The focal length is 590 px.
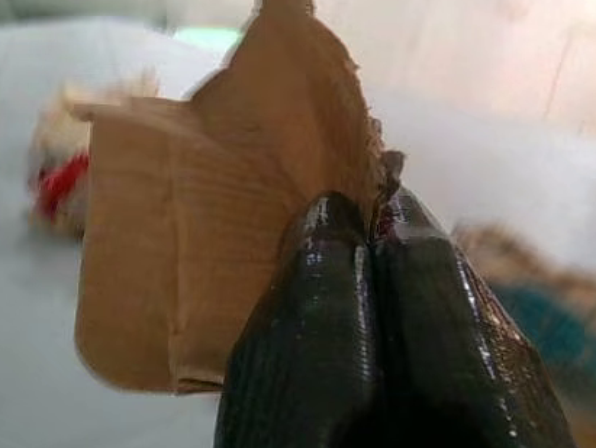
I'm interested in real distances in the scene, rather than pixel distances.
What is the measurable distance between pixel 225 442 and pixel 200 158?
0.082m

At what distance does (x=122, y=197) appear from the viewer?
13.4 centimetres

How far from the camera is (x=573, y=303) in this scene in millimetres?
250

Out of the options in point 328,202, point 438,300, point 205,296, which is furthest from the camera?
point 205,296

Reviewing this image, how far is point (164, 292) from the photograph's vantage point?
0.397ft

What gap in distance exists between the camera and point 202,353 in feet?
0.383

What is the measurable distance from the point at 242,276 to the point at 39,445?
0.113m

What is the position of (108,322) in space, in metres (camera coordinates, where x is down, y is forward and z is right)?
(0.020, 0.125, -0.040)

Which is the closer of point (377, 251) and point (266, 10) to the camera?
point (377, 251)

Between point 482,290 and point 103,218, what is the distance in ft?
0.304

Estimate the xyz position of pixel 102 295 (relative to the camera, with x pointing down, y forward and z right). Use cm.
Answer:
(1.5, 12.8, -4.2)

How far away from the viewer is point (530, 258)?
0.916 ft

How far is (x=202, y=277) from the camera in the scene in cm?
12.4

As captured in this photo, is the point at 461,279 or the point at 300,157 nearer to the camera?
the point at 461,279

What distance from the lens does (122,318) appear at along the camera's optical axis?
124mm

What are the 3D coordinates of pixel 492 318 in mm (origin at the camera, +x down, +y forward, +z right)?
(10, 66, 21)

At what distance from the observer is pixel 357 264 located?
0.072 metres

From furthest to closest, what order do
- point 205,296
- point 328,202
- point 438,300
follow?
point 205,296, point 328,202, point 438,300

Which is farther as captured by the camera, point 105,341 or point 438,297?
point 105,341

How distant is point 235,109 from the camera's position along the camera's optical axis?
142 mm
